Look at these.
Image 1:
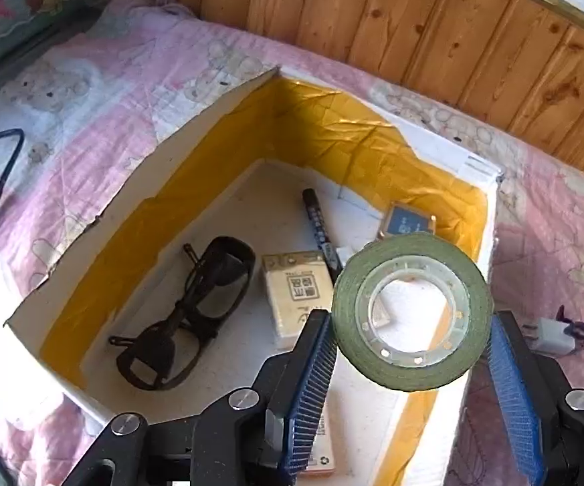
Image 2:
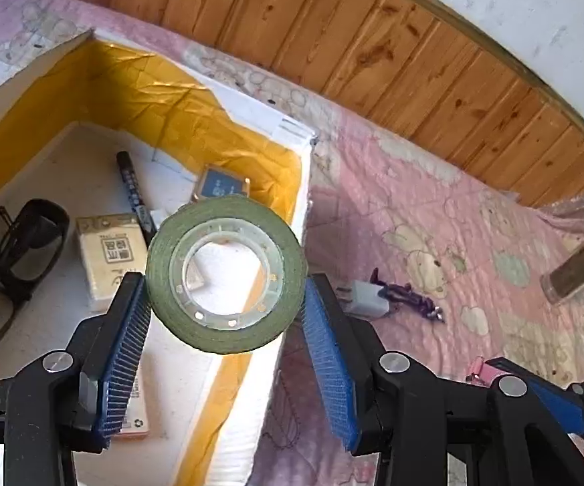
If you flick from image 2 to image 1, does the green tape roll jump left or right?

right

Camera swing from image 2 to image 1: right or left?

left

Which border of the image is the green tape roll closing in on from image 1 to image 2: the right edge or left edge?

left edge

